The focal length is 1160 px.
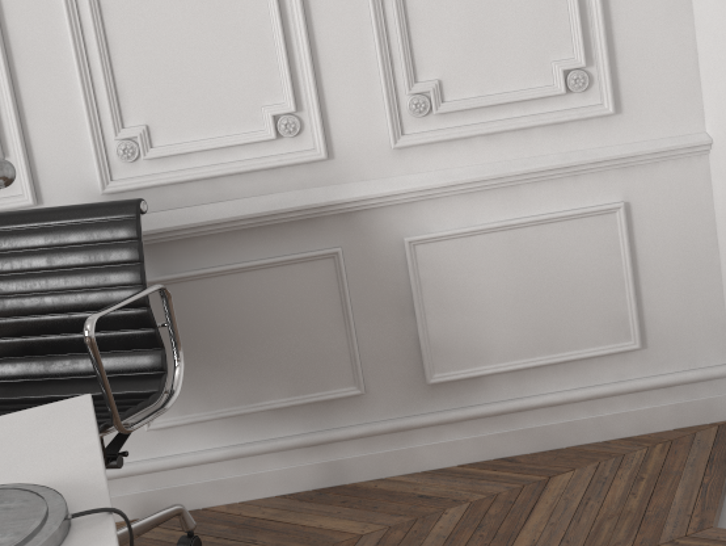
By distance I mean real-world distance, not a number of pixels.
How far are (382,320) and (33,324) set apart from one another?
2.93 feet

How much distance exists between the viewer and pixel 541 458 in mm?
3161

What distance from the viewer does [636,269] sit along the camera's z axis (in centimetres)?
309

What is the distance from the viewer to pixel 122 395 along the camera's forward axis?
8.69 ft

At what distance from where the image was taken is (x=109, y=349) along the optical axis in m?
2.72

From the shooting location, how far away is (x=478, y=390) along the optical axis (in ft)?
10.4

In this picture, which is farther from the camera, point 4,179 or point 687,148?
point 687,148

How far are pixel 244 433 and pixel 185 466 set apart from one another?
6.9 inches

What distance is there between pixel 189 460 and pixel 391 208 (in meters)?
0.87

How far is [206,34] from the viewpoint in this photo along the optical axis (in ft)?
9.57

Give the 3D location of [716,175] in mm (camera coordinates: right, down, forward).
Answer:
(930, -255, 2999)

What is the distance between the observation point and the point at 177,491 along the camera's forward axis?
127 inches

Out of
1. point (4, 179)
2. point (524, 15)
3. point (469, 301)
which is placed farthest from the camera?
point (469, 301)

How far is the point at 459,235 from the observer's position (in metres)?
3.05

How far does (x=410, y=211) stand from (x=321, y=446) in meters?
0.68

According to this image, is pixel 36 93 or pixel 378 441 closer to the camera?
pixel 36 93

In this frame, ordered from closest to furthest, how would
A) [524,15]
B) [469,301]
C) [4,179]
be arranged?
1. [4,179]
2. [524,15]
3. [469,301]

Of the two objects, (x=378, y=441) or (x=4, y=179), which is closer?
(x=4, y=179)

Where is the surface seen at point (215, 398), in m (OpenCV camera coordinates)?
(-0.39, 0.33, 3.17)

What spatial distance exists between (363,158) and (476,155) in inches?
11.6

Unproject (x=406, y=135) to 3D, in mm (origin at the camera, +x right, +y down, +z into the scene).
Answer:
(114, -355, 2983)

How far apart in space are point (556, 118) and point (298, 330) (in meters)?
0.88

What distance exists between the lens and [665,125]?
9.80 ft
